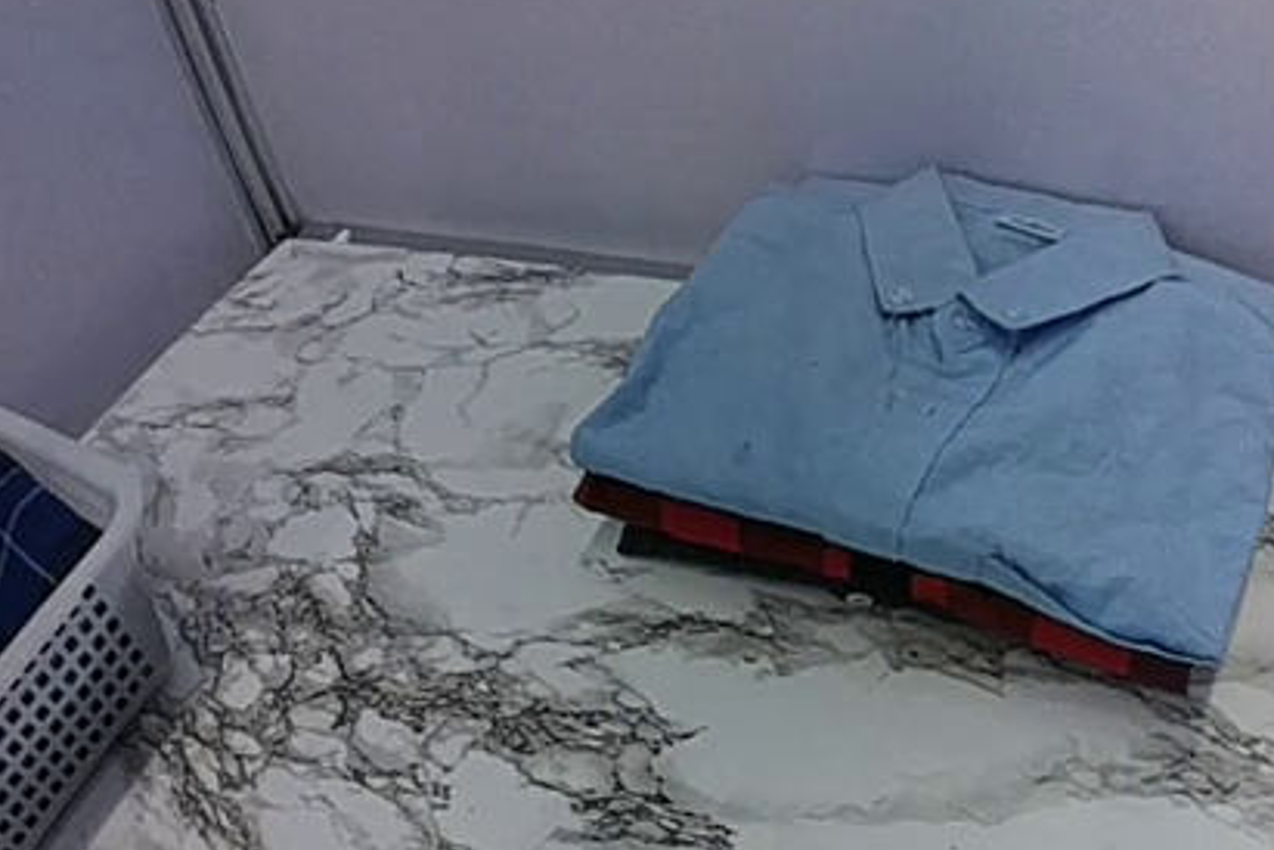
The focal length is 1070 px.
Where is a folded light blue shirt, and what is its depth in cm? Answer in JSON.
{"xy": [959, 401], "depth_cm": 41.2}
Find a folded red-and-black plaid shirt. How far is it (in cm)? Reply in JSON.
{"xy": [760, 538], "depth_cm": 42.9}
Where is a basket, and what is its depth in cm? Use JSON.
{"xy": [13, 746], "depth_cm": 36.7}
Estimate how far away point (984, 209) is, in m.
0.50
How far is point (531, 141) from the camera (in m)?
0.64
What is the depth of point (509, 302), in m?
0.65
